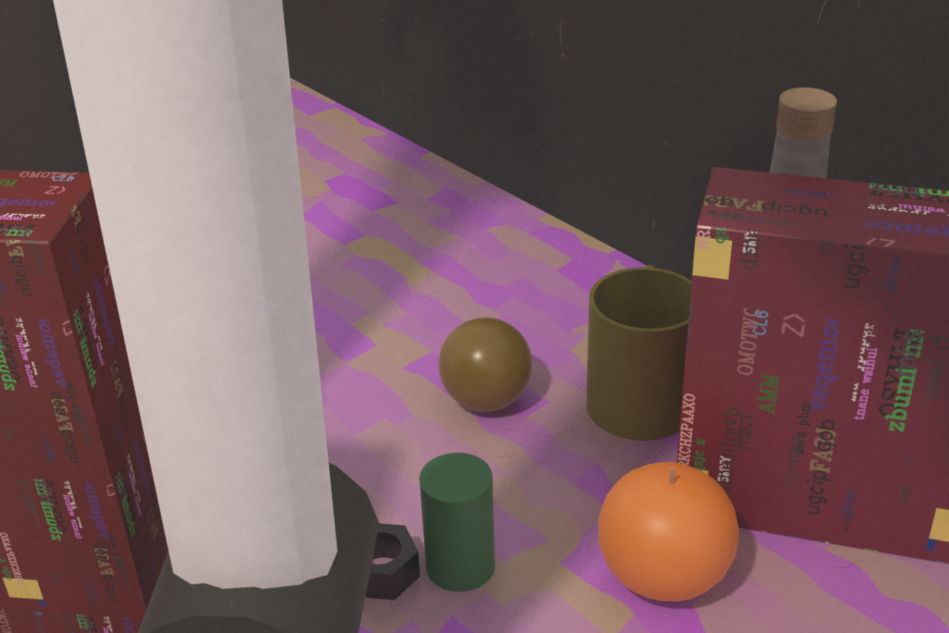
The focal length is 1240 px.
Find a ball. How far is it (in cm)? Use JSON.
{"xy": [485, 364], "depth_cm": 78.7}
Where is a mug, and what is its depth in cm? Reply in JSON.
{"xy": [637, 357], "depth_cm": 76.1}
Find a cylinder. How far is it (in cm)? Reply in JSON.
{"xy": [458, 521], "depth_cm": 66.6}
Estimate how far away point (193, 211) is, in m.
0.381
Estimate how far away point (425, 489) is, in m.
0.667
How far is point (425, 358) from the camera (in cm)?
87.7
